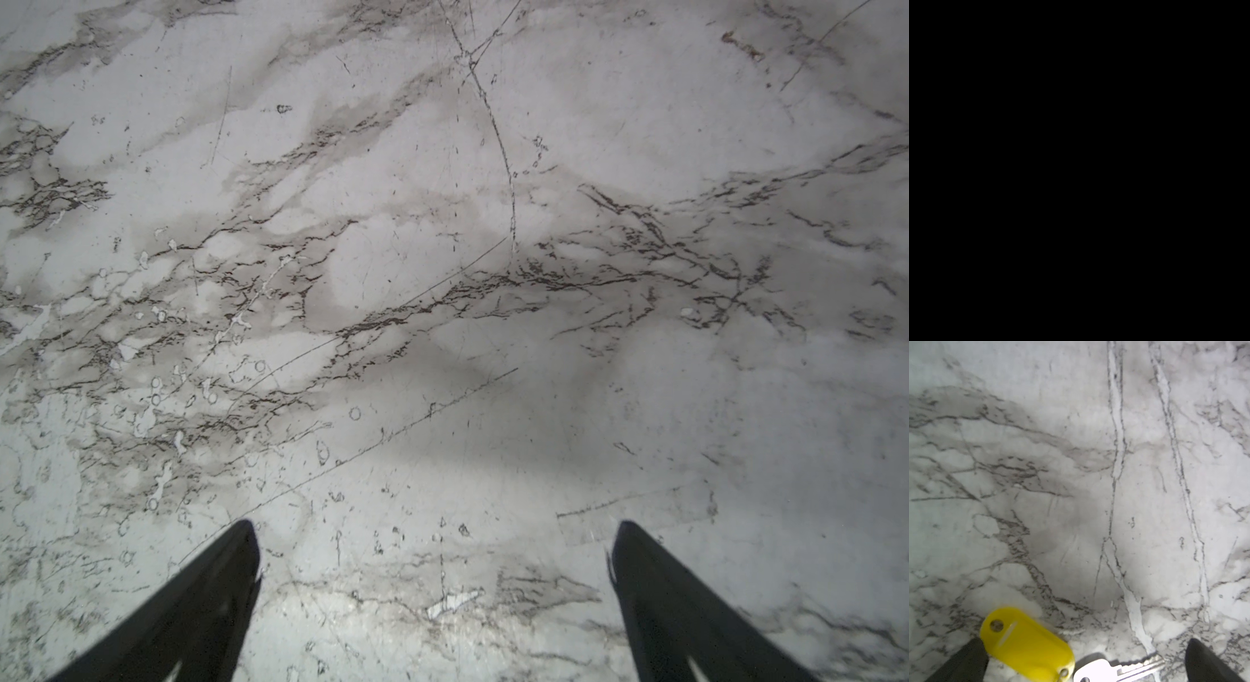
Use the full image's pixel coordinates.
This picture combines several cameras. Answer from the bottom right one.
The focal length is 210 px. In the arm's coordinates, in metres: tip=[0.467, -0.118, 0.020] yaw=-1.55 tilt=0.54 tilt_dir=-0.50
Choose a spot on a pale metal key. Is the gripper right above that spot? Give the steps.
Pale metal key: pixel (1098, 677)
Going straight down, the gripper lands at: (1072, 635)
Gap right in the picture: about 0.015 m
Gap up in the picture: about -0.021 m
Picture right, in the arm's axes = (cos(yaw), sin(yaw)) = (cos(-1.55), sin(-1.55)) = (0.021, -1.000)
Picture up, in the arm's axes = (-sin(yaw), cos(yaw)) = (1.000, 0.021)
Move = gap right * picture right + gap up * picture up = 0.015 * (0.021, -1.000) + (-0.021) * (1.000, 0.021) = (-0.021, -0.015) m
New position = tip + move = (0.467, -0.118) + (-0.021, -0.015) = (0.446, -0.133) m
Distance to move = sqrt((-0.021)^2 + (-0.015)^2) = 0.026 m
Lined up (within 0.02 m)? 0.026 >= 0.02, so no
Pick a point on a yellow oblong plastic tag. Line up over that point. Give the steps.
Yellow oblong plastic tag: pixel (1027, 644)
Going straight down, the gripper lands at: (1072, 635)
Gap right in the picture: about -0.022 m
Gap up in the picture: about 0.002 m
Picture right, in the arm's axes = (cos(yaw), sin(yaw)) = (cos(-1.55), sin(-1.55)) = (0.021, -1.000)
Picture up, in the arm's axes = (-sin(yaw), cos(yaw)) = (1.000, 0.021)
Move = gap right * picture right + gap up * picture up = -0.022 * (0.021, -1.000) + 0.002 * (1.000, 0.021) = (0.002, 0.022) m
New position = tip + move = (0.467, -0.118) + (0.002, 0.022) = (0.469, -0.096) m
Distance to move = sqrt(0.002^2 + 0.022^2) = 0.022 m
Lined up already (within 0.02 m)? 0.022 >= 0.02, so no
